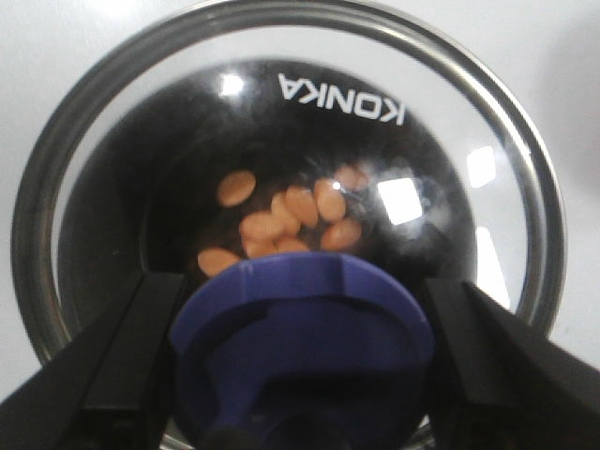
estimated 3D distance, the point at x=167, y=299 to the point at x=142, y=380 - 0.023 m
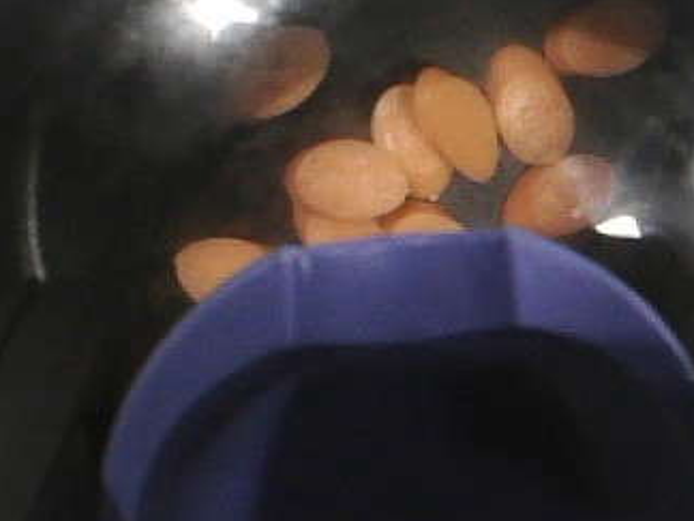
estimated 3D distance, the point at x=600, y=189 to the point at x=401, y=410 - 0.134 m
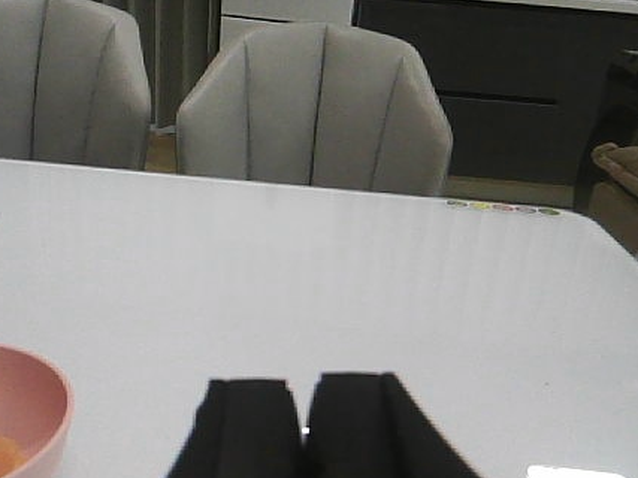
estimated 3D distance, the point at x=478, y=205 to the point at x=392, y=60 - 0.431 m
